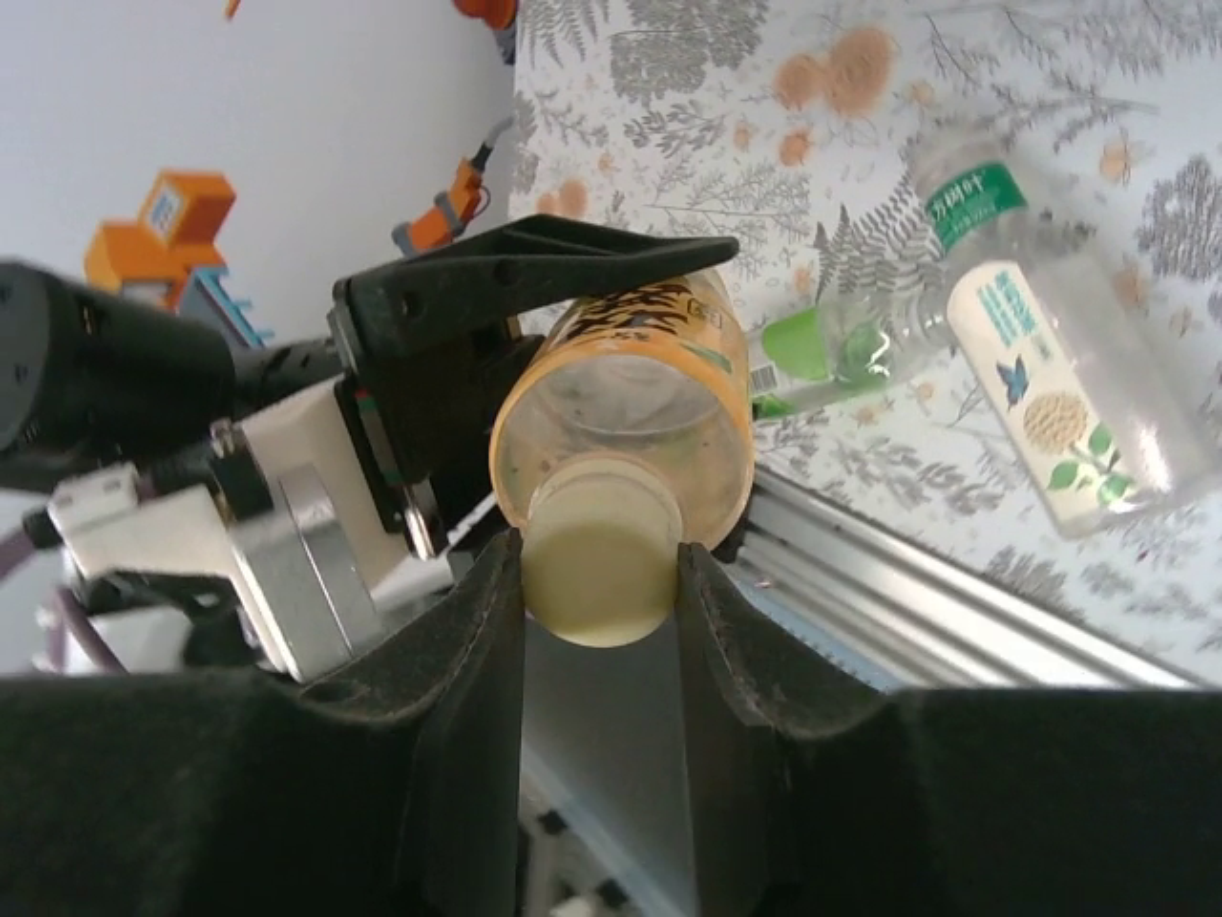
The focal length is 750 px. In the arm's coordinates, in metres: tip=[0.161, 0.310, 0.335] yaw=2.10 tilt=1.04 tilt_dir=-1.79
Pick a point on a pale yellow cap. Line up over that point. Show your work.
Pale yellow cap: pixel (604, 526)
Where the gripper would land: (746, 512)
Gap right in the picture: about 0.010 m (measured in the arm's xy plane; from this camera angle, the point appears left of the landing spot)
Gap up in the picture: about 0.011 m
Picture right, in the arm's axes = (cos(yaw), sin(yaw)) = (cos(2.10), sin(2.10)) = (-0.505, 0.863)
Picture up, in the arm's axes = (-sin(yaw), cos(yaw)) = (-0.863, -0.505)
Move = gap right * picture right + gap up * picture up = 0.010 * (-0.505, 0.863) + 0.011 * (-0.863, -0.505) = (-0.015, 0.003) m
Target = tip + move = (0.161, 0.310) + (-0.015, 0.003) = (0.146, 0.313) m
Length of the move = sqrt((-0.015)^2 + 0.003^2) = 0.015 m
Lined up already (within 0.02 m)? 0.015 < 0.02, so yes
